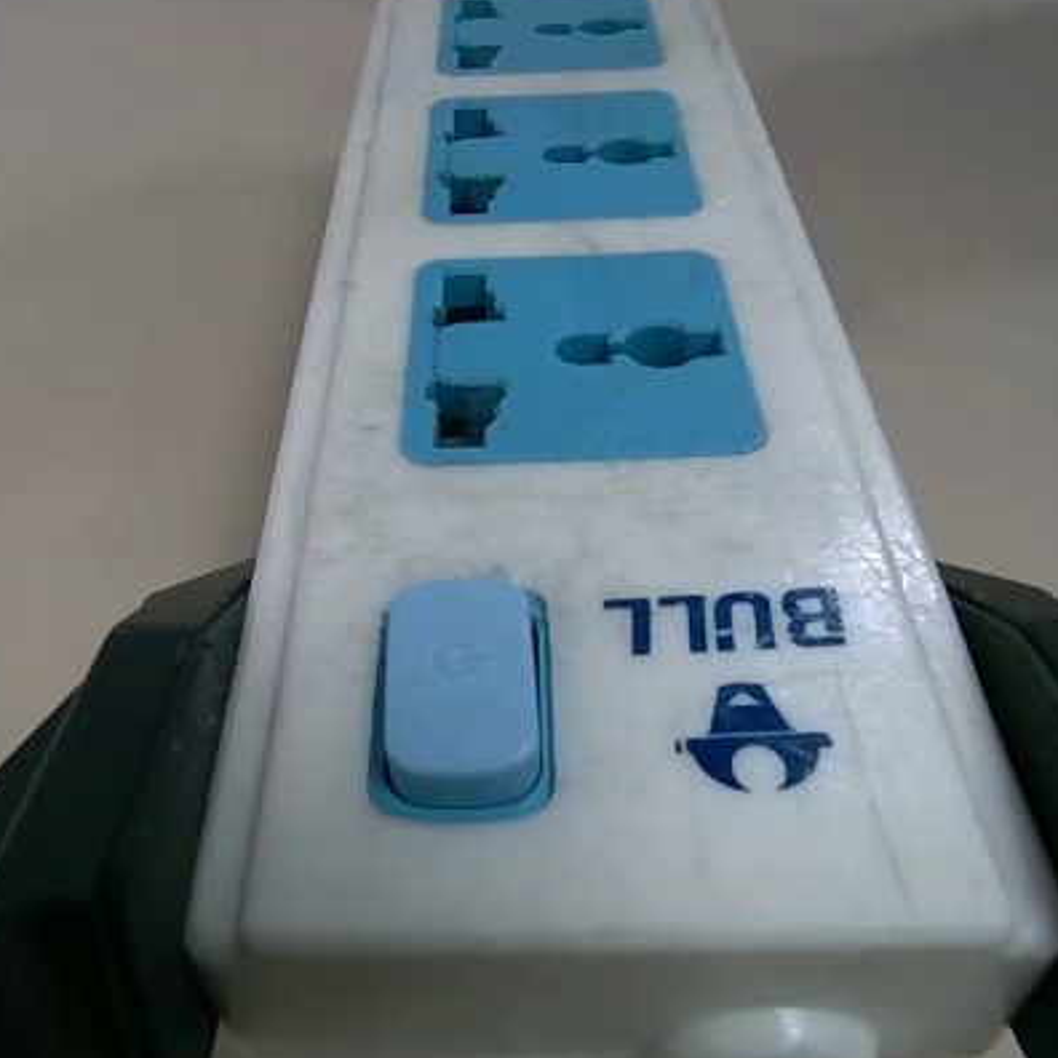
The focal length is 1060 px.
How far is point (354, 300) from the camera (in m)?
0.111
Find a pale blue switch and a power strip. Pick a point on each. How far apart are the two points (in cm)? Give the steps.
Pale blue switch: pixel (460, 698), depth ≈ 7.1 cm
Power strip: pixel (597, 490), depth ≈ 8.8 cm
Offset in the image plane ≈ 1.8 cm
Depth offset = 8.8 − 7.1 = 1.7 cm
Total distance = √(offset in the image plane² + depth offset²) = √(1.8² + 1.7²) = 2.5 cm
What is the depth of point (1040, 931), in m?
0.063
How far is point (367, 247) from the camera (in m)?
0.118
